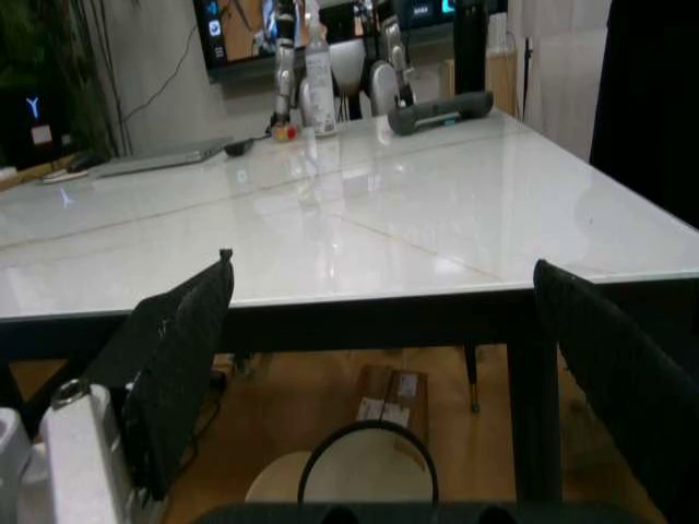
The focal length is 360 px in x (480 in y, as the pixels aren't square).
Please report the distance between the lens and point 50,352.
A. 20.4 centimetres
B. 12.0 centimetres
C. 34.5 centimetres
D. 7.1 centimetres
C. 34.5 centimetres
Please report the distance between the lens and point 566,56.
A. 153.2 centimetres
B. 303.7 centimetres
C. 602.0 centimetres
A. 153.2 centimetres
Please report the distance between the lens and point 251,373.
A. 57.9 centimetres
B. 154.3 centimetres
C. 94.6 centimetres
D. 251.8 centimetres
B. 154.3 centimetres
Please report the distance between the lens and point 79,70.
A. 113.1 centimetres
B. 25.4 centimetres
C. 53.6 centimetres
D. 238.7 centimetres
D. 238.7 centimetres
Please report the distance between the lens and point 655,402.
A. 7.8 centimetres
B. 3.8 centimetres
A. 7.8 centimetres
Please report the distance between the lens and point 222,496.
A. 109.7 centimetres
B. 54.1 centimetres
A. 109.7 centimetres
